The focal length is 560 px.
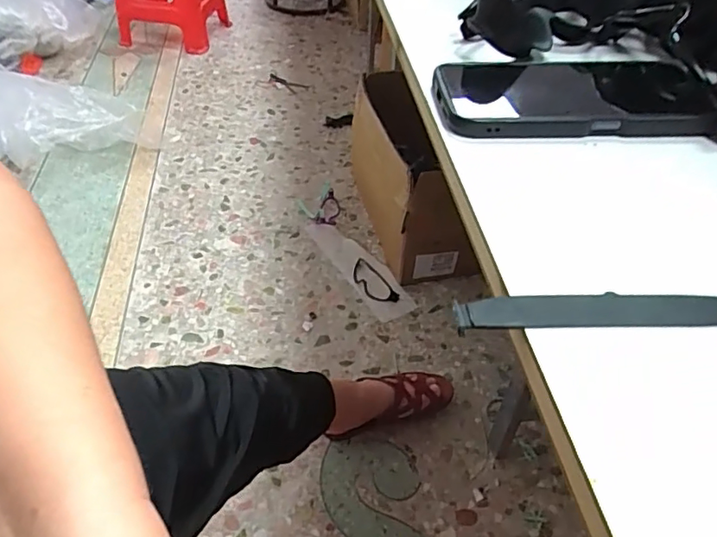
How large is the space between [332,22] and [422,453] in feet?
6.529

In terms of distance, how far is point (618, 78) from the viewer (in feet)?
1.305

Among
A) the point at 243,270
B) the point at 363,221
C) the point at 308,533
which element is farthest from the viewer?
the point at 363,221

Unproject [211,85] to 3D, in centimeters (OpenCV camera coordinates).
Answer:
(-52.5, -65.5, 198.4)

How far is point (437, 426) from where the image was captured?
1.030 metres

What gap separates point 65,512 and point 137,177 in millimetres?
1475

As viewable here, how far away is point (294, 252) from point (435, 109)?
1039mm

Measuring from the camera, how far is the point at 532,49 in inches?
15.67

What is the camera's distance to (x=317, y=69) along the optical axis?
2035 mm

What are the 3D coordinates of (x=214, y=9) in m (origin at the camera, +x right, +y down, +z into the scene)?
(-0.584, -1.054, 2.257)

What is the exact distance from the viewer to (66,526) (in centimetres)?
19.1

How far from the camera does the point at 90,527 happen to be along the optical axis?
0.192 metres

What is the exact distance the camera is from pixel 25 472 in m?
0.202

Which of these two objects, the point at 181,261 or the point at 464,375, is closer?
the point at 464,375

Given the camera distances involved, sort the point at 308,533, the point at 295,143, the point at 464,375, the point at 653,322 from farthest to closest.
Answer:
the point at 295,143, the point at 464,375, the point at 308,533, the point at 653,322

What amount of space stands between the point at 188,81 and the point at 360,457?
1.578 meters

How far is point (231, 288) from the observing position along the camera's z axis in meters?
1.277

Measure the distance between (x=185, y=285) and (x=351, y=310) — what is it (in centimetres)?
38.8

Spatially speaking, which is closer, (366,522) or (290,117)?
(366,522)

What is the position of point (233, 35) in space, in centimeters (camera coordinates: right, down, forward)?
(-51.3, -95.7, 228.6)

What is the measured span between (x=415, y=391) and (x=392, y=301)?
28.2cm

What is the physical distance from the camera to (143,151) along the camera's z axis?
1.614 metres

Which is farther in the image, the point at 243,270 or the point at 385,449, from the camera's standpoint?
the point at 243,270
